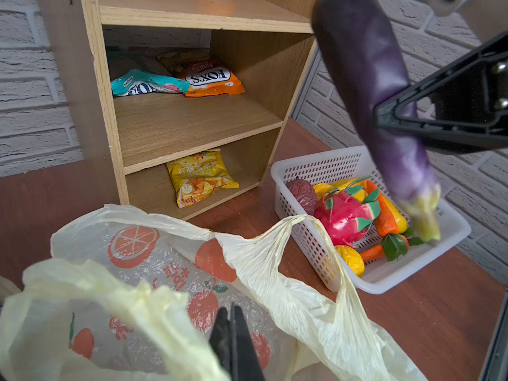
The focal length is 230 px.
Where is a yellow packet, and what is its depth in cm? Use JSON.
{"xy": [199, 173], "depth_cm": 49.1}
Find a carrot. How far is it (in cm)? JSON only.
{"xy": [374, 253], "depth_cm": 45.7}
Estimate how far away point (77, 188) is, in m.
0.453
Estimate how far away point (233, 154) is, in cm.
58.8
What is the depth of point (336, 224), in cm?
41.9
